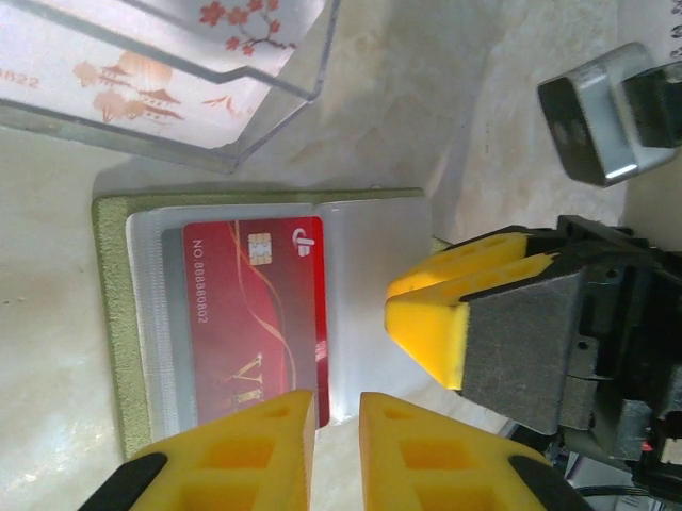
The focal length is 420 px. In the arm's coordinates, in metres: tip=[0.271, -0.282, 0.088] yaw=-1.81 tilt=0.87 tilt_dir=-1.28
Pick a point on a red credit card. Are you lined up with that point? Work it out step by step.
Red credit card: pixel (254, 272)
Spot straight below the gripper: (206, 356)
Offset right in the image ≈ 0.017 m
Offset up in the image ≈ 0.027 m
Image right, in the arm's axes = (cos(yaw), sin(yaw)) = (cos(-1.81), sin(-1.81)) = (-0.237, -0.972)
Image up, in the arm's axes = (-sin(yaw), cos(yaw)) = (0.972, -0.237)
Move = offset right * image right + offset up * image up = 0.017 * (-0.237, -0.972) + 0.027 * (0.972, -0.237) = (0.022, -0.023) m
Goal = tip + move = (0.271, -0.282) + (0.022, -0.023) = (0.293, -0.305) m
Length of the move = sqrt(0.022^2 + (-0.023)^2) = 0.032 m
Lined up (within 0.02 m)? 0.032 >= 0.02, so no
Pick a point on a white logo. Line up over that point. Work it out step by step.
White logo: pixel (302, 242)
Spot straight below the gripper: (206, 356)
Offset right in the image ≈ 0.037 m
Offset up in the image ≈ 0.037 m
Image right, in the arm's axes = (cos(yaw), sin(yaw)) = (cos(-1.81), sin(-1.81)) = (-0.237, -0.972)
Image up, in the arm's axes = (-sin(yaw), cos(yaw)) = (0.972, -0.237)
Move = offset right * image right + offset up * image up = 0.037 * (-0.237, -0.972) + 0.037 * (0.972, -0.237) = (0.027, -0.045) m
Goal = tip + move = (0.271, -0.282) + (0.027, -0.045) = (0.298, -0.327) m
Length of the move = sqrt(0.027^2 + (-0.045)^2) = 0.052 m
Lined up before the move (within 0.02 m)? 0.052 >= 0.02, so no
